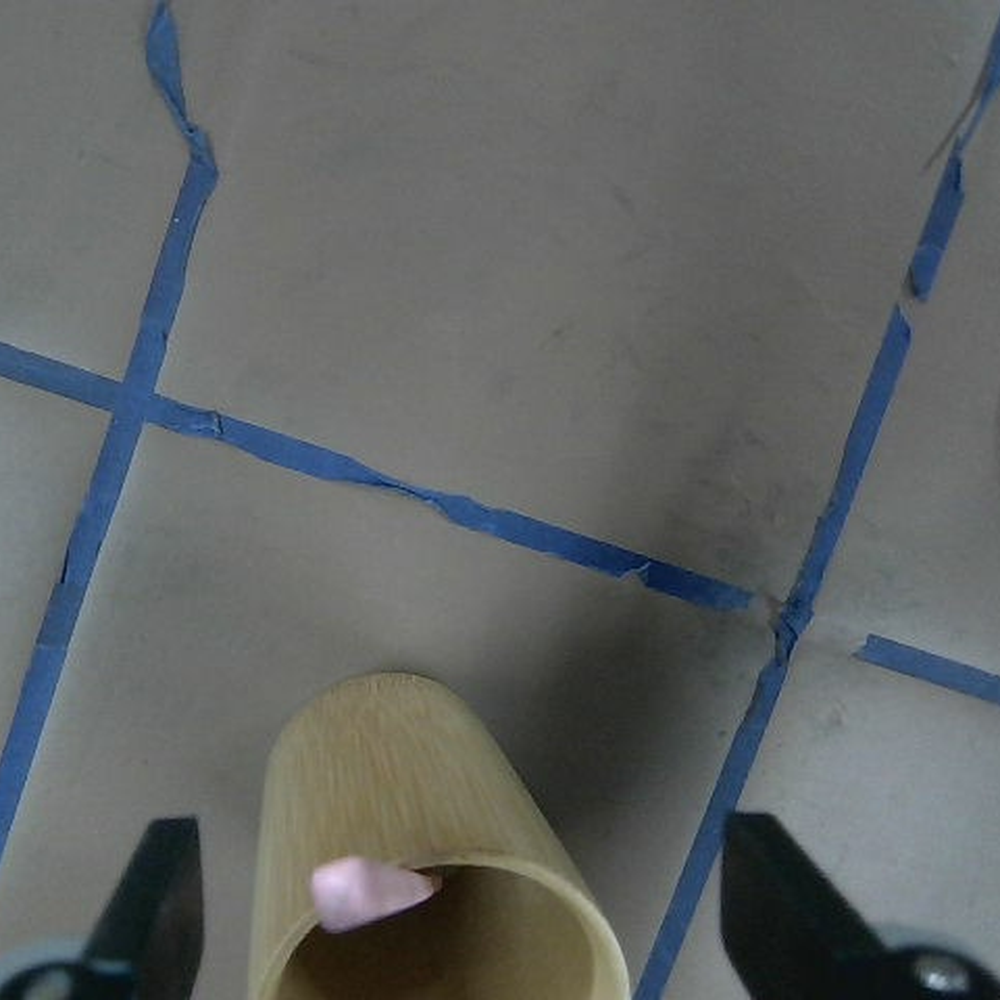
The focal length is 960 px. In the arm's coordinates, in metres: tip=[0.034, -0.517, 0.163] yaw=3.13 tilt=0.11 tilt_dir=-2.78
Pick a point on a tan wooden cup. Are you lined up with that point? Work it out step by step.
Tan wooden cup: pixel (384, 771)
Going straight down, the gripper lands at: (375, 649)
Error right in the image ≈ -0.005 m
Error up in the image ≈ -0.014 m
Image right, in the arm's axes = (cos(yaw), sin(yaw)) = (cos(3.13), sin(3.13)) = (-1.000, 0.012)
Image up, in the arm's axes = (-sin(yaw), cos(yaw)) = (-0.012, -1.000)
Move = error right × image right + error up × image up = -0.005 × (-1.000, 0.012) + (-0.014) × (-0.012, -1.000) = (0.005, 0.014) m
Goal = tip + move = (0.034, -0.517) + (0.005, 0.014) = (0.039, -0.503) m
Distance to move = √(0.005² + 0.014²) = 0.015 m
Lined up (within 0.02 m)? 0.015 < 0.02, so yes
